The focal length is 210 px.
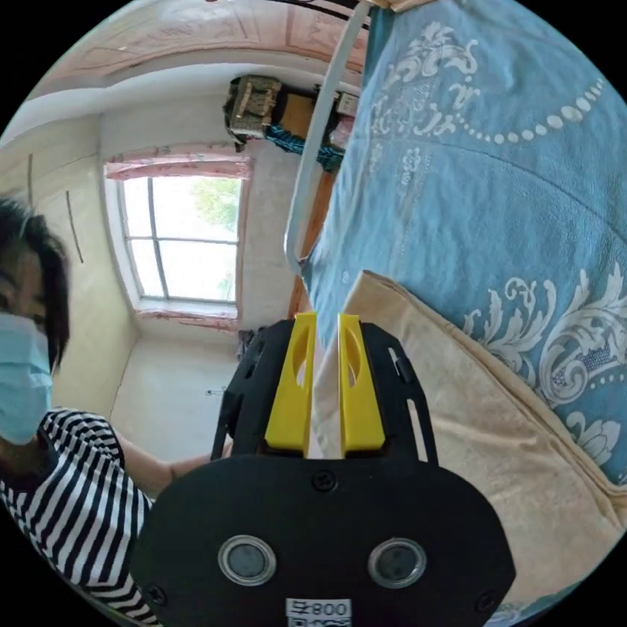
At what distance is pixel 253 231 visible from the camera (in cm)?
281.7

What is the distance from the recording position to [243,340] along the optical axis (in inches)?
154.45

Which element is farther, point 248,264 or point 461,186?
point 248,264

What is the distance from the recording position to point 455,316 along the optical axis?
0.188m

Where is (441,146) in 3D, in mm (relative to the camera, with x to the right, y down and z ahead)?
(164, -224, 192)

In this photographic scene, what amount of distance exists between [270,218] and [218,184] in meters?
0.873

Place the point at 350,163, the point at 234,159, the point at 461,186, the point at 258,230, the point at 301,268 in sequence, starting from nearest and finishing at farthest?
the point at 461,186, the point at 350,163, the point at 301,268, the point at 234,159, the point at 258,230

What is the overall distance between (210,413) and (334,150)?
13.528ft

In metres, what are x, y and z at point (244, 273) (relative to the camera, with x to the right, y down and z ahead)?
(-1.131, -0.657, 3.285)

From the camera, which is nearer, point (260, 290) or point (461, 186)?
point (461, 186)

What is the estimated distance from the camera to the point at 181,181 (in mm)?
2249

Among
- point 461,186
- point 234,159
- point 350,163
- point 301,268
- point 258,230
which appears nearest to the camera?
point 461,186

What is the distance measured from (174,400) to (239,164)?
386.3 centimetres

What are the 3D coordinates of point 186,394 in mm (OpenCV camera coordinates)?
(-2360, 1459, 3297)

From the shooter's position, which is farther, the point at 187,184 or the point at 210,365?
the point at 210,365

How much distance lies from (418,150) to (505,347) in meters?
0.295

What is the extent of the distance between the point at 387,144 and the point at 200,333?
4.419m

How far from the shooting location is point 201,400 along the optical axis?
3325mm

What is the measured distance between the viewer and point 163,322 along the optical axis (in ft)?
11.964

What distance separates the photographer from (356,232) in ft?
1.425

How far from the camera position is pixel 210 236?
295.1 cm

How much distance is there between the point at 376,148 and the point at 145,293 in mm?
4688

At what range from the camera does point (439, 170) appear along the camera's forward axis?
0.204 meters
